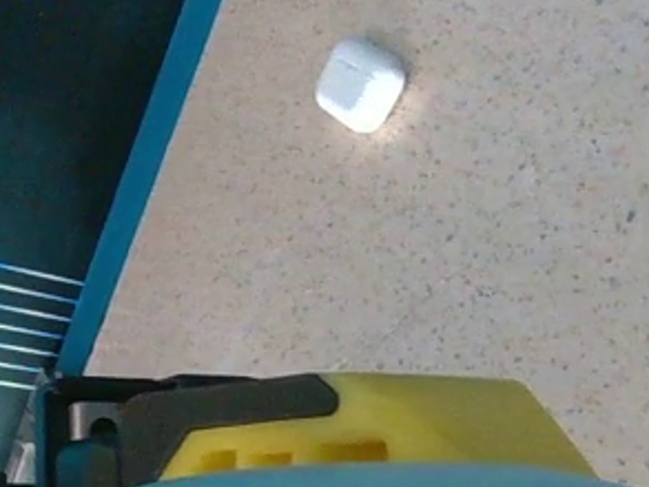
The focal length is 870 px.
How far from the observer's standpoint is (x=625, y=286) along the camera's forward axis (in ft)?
1.24

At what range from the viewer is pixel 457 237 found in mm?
452

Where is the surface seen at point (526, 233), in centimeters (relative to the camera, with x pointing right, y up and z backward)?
(9.2, 0.3, -42.2)

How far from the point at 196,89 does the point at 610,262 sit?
1.265ft

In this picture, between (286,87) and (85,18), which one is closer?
(286,87)

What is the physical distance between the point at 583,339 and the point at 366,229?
0.15 metres

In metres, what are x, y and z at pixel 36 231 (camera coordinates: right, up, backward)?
(-0.247, 0.011, -0.730)

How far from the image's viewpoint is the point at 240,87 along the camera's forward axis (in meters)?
0.63

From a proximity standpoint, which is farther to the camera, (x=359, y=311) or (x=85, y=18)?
(x=85, y=18)

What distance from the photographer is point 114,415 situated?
0.15 m

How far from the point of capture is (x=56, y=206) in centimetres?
73.5

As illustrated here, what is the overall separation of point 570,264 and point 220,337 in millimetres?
257

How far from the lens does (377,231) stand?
1.622 ft

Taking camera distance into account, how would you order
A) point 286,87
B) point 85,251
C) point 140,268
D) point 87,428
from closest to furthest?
point 87,428 → point 286,87 → point 140,268 → point 85,251

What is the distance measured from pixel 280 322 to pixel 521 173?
0.582 feet

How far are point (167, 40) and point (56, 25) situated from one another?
0.318ft

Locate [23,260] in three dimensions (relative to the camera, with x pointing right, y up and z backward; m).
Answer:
(-0.261, -0.013, -0.731)

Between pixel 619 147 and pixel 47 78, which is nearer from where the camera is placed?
pixel 619 147

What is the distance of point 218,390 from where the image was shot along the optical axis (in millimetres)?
121

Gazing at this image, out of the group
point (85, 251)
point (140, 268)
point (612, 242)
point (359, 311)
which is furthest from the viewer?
point (85, 251)

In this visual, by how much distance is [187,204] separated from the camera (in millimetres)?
649

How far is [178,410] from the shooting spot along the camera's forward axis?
0.408 feet

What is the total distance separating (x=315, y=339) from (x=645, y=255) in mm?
197
